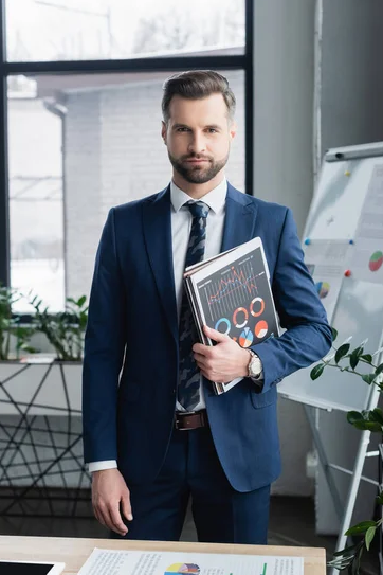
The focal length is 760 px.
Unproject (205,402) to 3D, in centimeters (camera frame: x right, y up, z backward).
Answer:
(3, -24, -160)

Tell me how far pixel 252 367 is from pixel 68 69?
296cm

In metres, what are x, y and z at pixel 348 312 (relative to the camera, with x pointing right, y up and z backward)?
(0.56, -0.09, -2.72)

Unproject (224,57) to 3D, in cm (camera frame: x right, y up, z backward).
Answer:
(17, 120, -398)

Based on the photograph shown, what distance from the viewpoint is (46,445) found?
4.06m

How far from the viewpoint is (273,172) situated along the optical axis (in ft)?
12.7

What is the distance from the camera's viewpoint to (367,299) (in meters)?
2.65

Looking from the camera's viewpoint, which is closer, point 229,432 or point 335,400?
point 229,432

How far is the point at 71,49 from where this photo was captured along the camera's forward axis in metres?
4.09

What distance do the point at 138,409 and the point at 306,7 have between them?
279 cm

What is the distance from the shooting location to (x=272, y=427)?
1.71 meters

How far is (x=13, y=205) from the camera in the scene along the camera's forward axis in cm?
422

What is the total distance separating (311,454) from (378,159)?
5.62 ft

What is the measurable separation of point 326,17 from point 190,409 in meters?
2.24

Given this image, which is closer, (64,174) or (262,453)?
(262,453)

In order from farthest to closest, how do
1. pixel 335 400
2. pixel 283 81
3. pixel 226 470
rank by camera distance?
pixel 283 81 → pixel 335 400 → pixel 226 470

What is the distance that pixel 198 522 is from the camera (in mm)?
1678

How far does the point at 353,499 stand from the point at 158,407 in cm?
117

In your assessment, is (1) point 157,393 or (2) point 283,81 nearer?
(1) point 157,393

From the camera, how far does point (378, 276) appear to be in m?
2.63

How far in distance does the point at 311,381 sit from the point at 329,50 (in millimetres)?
1453

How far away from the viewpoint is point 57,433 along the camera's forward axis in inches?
161

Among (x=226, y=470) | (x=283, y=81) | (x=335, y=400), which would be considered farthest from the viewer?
(x=283, y=81)
